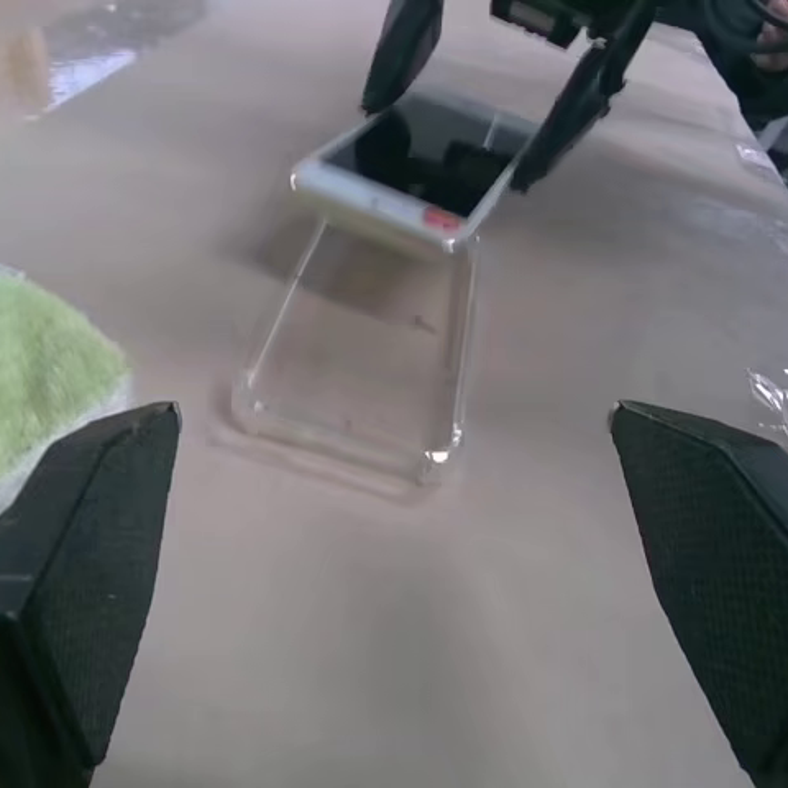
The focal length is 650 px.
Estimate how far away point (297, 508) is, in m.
0.145
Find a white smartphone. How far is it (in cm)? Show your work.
Position in the image: (437, 187)
Endpoints: (338, 138), (504, 190)
Size in the image = √((504 - 338)² + (190 - 138)²) = 174 px
Real size ≈ 5.6 cm
Distance = focal length × real size / size in the image = 650 × 5.6 / 174 = 20.9 cm
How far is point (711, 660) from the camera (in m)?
0.074
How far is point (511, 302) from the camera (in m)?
0.218
